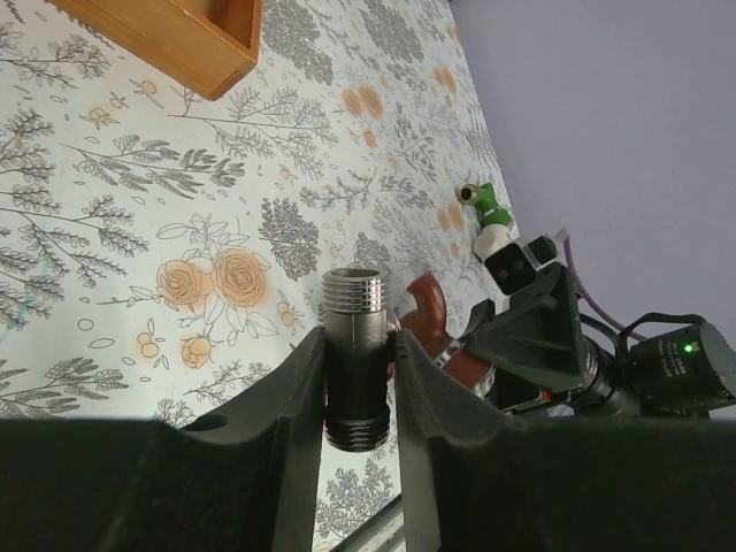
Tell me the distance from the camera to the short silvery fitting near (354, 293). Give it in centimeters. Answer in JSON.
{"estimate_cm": 12}

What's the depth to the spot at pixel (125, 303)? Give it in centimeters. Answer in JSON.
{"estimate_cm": 22}

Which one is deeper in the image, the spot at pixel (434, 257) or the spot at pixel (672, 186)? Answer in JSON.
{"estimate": "spot at pixel (672, 186)"}

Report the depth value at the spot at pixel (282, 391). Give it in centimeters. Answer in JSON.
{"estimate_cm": 9}

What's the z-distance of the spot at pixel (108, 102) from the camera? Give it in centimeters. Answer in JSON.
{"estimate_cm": 24}

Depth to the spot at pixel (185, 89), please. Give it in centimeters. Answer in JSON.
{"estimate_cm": 29}

